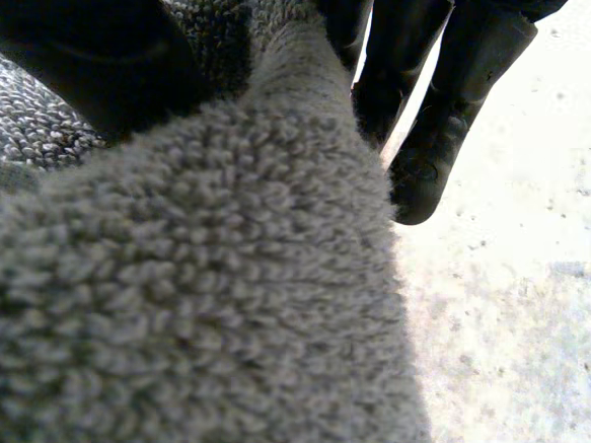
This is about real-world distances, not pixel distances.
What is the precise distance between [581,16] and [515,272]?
430 millimetres

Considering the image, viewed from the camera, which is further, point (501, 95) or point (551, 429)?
point (501, 95)

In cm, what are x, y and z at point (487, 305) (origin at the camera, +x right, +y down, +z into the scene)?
(27.5, 12.1, 57.8)

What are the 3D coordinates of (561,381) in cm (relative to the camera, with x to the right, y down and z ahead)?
(34.5, 20.9, 52.4)

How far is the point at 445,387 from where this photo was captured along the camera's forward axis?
56.4 centimetres

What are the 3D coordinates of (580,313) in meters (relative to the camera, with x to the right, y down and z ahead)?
(0.380, 0.123, 0.539)

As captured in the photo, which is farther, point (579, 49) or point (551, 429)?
point (579, 49)

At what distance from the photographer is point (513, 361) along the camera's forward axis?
548 millimetres

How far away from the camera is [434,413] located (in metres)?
0.560

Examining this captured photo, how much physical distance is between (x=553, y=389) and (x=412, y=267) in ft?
0.781

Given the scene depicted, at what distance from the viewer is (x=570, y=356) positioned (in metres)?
0.529

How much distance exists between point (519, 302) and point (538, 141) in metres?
0.249

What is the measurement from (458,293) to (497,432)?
0.187 meters

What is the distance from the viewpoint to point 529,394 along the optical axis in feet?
1.742

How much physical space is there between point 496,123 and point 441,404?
0.438 m

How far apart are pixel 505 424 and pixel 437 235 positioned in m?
0.271

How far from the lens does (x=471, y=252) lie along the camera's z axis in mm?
605

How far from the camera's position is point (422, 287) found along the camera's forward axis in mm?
614

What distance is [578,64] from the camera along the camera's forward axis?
0.631m

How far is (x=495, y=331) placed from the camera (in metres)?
0.565
